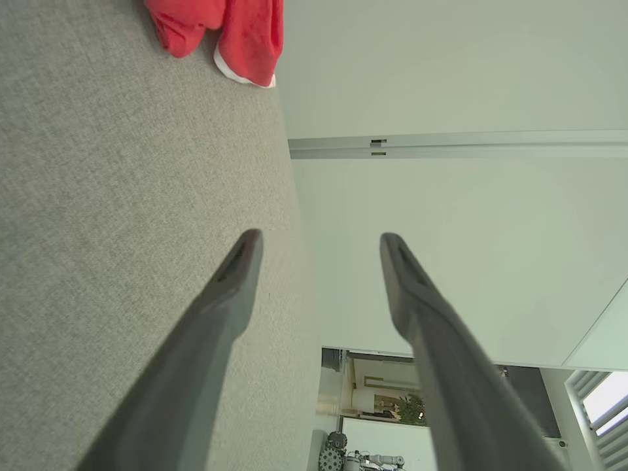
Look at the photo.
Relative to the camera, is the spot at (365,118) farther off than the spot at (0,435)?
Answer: yes
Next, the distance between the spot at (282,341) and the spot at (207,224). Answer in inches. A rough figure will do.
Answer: 9 in
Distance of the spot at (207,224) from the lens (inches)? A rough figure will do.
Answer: 8 in
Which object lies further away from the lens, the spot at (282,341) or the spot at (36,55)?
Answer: the spot at (282,341)
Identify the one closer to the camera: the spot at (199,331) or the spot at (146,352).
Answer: the spot at (199,331)
